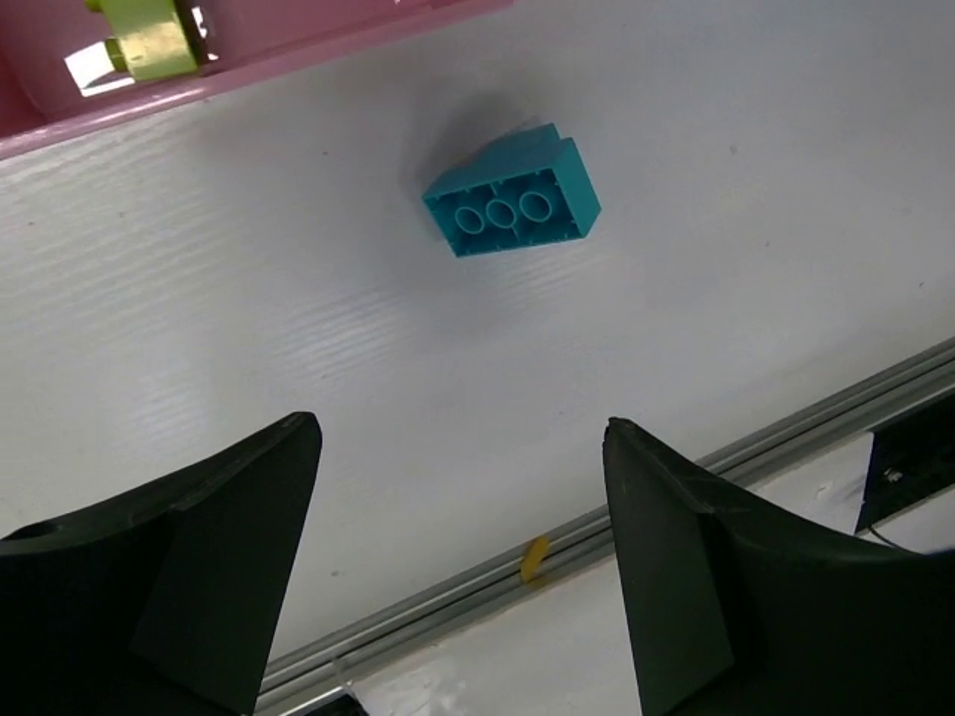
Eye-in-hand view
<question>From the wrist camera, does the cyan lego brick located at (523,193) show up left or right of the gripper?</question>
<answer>right</answer>
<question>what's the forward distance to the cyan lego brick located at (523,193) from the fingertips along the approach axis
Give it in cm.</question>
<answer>10.5</answer>
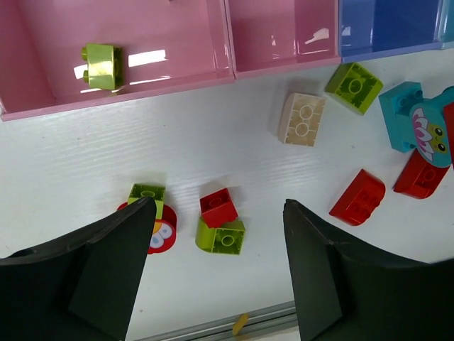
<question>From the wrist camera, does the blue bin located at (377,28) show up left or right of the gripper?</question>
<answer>right</answer>
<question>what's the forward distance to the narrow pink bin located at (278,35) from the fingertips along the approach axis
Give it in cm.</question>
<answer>16.7</answer>
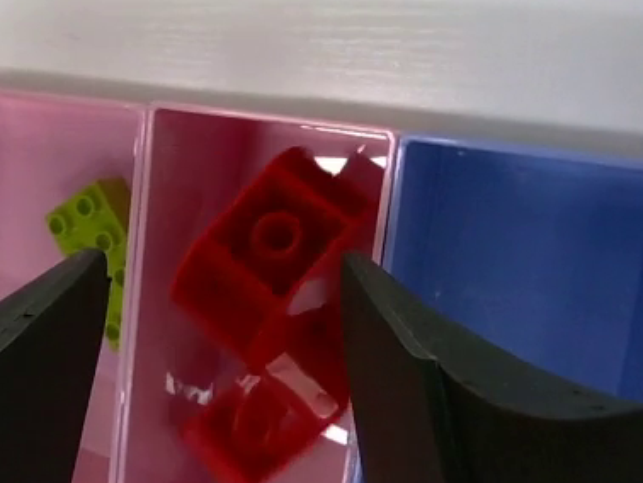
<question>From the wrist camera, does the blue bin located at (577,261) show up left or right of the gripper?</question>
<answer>right</answer>
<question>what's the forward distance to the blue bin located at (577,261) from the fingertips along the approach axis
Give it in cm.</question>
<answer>4.0</answer>
